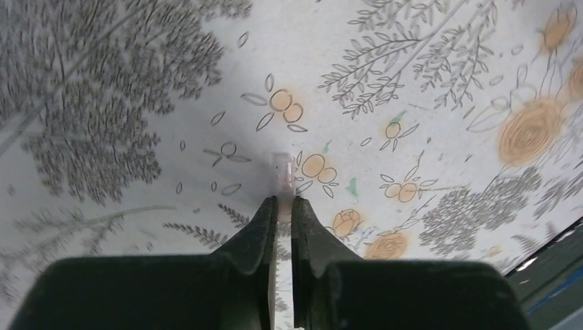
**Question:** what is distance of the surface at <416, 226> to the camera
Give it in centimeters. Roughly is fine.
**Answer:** 18 cm

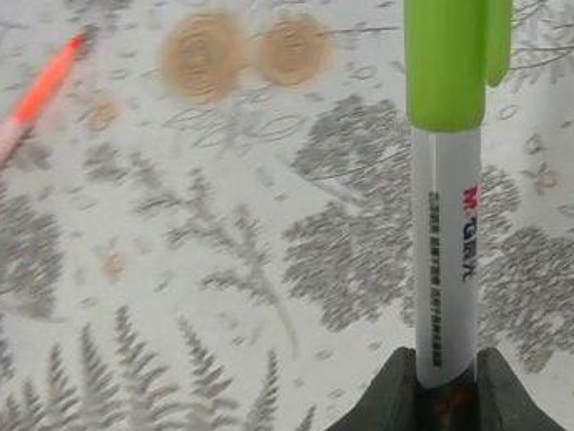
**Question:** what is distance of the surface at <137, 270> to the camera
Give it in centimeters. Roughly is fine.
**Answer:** 32 cm

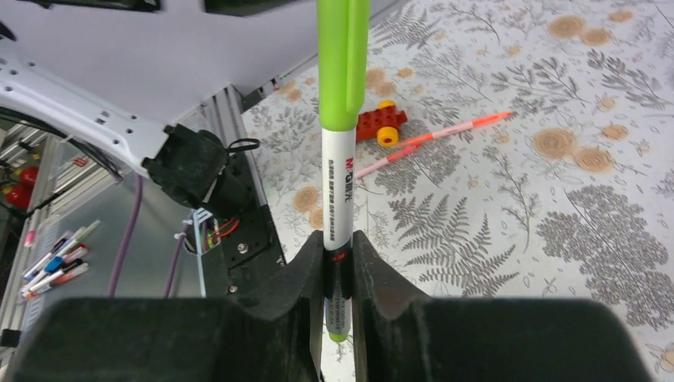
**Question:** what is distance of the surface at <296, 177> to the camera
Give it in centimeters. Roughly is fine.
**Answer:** 50 cm

